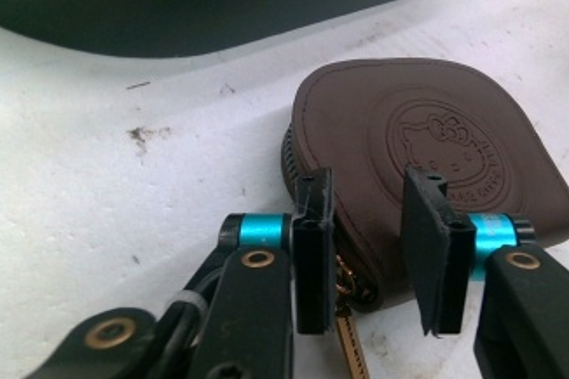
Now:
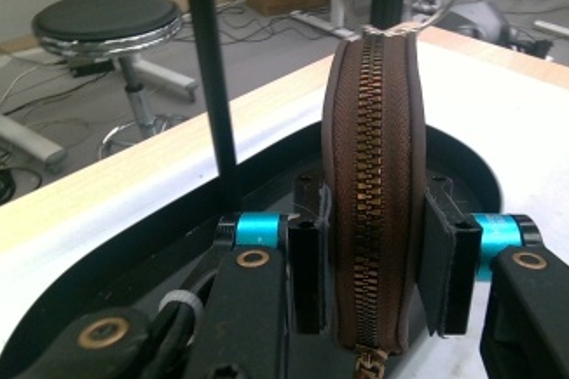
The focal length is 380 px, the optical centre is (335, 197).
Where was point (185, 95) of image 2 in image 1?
out of view
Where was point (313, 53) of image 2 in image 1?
out of view
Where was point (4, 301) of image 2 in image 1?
out of view
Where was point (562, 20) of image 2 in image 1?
out of view
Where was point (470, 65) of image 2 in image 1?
out of view
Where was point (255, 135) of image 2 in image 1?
out of view
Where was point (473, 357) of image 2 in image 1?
[388, 39]
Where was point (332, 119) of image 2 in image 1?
moved
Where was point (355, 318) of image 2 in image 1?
moved
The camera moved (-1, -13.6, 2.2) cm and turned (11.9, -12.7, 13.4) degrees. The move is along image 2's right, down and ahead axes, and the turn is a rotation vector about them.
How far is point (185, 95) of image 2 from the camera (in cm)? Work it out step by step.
Same point in image 1: out of view, so can't triangulate
Depth ≈ 157.7 cm
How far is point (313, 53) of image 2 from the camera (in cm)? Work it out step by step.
Same point in image 1: out of view, so can't triangulate
Depth ≈ 196.4 cm
